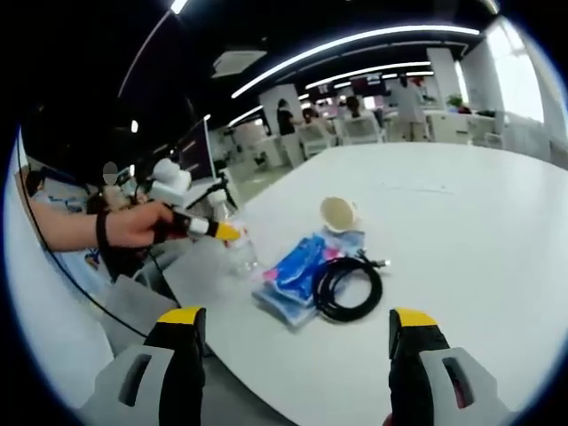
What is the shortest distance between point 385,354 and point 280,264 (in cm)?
24.2

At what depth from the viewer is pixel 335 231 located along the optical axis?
37.6 cm

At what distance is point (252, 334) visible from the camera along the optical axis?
0.258 meters

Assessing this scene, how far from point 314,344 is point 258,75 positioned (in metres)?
4.737

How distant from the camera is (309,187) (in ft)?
2.263

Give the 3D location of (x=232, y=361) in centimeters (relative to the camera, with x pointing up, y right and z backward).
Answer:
(-21.4, -9.1, -22.0)

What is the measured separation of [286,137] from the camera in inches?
131.20

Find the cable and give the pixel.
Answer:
(347, 286)

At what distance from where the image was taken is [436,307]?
186mm

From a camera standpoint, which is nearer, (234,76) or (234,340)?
(234,340)

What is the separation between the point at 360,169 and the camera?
69.3cm

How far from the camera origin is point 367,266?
0.277 metres

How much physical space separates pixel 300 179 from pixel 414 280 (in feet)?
2.101

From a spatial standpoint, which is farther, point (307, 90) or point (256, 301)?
point (307, 90)

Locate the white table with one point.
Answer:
[461, 231]

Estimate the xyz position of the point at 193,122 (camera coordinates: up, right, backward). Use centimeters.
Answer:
(42.0, -41.6, -62.9)

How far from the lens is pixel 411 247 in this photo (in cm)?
29.7

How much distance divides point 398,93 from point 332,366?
2959 millimetres

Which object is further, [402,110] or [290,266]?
[402,110]

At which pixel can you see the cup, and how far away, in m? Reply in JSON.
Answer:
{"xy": [339, 213], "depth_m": 0.362}
